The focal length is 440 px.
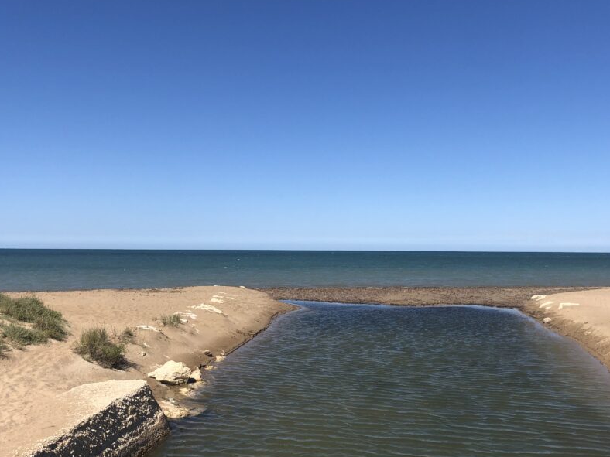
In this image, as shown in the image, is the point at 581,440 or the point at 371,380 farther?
the point at 371,380

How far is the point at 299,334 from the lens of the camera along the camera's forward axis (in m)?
26.9

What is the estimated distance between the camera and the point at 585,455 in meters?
10.5

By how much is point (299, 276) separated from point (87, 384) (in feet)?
192

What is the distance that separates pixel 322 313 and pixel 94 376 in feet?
73.6

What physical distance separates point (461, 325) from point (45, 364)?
24265 mm

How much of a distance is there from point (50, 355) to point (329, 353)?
38.4ft

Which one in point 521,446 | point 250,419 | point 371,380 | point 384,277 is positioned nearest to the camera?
point 521,446

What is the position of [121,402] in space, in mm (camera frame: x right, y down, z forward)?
(-4472, 4277, 10962)

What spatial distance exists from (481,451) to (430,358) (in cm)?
971

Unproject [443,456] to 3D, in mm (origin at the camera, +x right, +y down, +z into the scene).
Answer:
(3369, 5572, 10465)

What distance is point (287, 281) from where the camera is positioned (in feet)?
204

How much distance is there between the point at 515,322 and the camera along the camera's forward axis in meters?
30.9

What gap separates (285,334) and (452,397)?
13797 mm

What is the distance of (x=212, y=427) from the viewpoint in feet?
41.5

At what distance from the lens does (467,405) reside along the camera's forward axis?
14018 mm

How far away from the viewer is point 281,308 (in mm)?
37559

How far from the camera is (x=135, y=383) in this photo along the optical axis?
12.5 meters

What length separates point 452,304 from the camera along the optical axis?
40.0m

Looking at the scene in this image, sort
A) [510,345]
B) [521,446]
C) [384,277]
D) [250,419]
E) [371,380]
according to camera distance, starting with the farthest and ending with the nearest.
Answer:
[384,277], [510,345], [371,380], [250,419], [521,446]

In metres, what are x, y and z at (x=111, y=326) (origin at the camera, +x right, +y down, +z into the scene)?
(-8.80, 4.54, 20.62)

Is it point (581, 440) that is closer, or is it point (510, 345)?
point (581, 440)

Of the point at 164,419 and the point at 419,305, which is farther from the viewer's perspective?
the point at 419,305
